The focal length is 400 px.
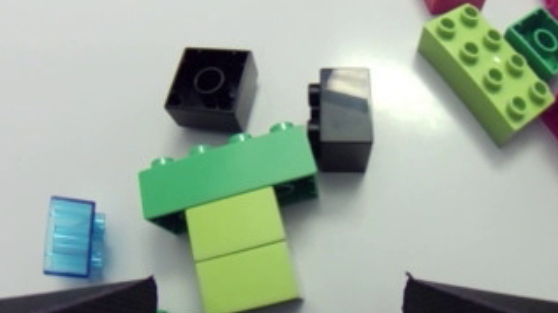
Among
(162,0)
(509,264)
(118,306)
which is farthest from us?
(162,0)

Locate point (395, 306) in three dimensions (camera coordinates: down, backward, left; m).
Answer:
(0.058, -0.142, -0.045)

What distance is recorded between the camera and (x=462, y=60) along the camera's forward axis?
0.158m

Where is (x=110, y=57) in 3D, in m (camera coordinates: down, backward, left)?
(-0.057, -0.206, 0.094)

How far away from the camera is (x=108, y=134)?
187mm

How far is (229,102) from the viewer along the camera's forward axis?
0.168 metres

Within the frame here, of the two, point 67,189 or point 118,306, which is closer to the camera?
point 118,306

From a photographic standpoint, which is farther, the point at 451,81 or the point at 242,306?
the point at 451,81

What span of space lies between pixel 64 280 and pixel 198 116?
0.099m

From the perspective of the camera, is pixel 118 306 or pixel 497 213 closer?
pixel 118 306

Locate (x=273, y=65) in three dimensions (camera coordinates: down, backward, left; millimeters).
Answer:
(-43, -189, 2)

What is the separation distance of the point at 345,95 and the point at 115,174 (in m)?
0.111

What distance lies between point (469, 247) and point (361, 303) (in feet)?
0.164

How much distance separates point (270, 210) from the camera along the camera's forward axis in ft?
0.428

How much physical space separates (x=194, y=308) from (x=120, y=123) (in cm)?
9.7

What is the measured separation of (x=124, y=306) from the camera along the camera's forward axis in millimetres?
85

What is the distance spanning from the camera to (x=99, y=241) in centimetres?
15.2

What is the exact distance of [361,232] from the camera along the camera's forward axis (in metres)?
0.155

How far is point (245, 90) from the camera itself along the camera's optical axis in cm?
16.6

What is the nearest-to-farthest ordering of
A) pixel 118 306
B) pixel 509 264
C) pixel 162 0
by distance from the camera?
pixel 118 306 < pixel 509 264 < pixel 162 0

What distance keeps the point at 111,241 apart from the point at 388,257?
11.9 centimetres

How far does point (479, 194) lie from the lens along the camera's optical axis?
0.505ft

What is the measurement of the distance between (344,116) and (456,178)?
6.0 cm
